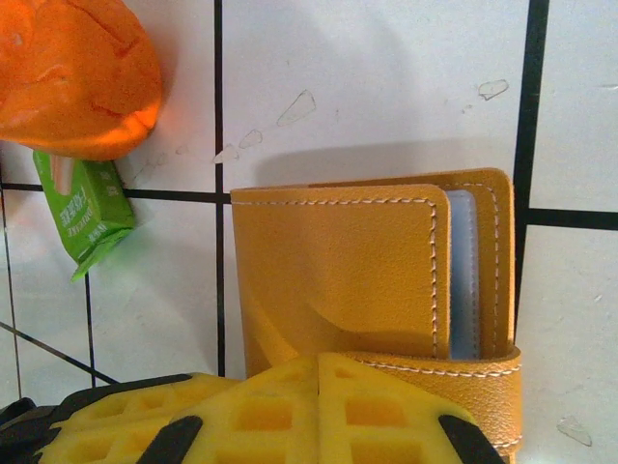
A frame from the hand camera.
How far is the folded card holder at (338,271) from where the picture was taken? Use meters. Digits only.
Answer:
0.097
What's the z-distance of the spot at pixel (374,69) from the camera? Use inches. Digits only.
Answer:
4.2
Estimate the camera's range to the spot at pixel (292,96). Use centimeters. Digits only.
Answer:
12.2
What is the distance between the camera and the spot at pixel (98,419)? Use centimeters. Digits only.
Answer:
11.0
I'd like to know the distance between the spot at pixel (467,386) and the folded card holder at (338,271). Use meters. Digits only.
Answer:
0.039
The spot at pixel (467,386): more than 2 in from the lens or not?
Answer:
Yep.
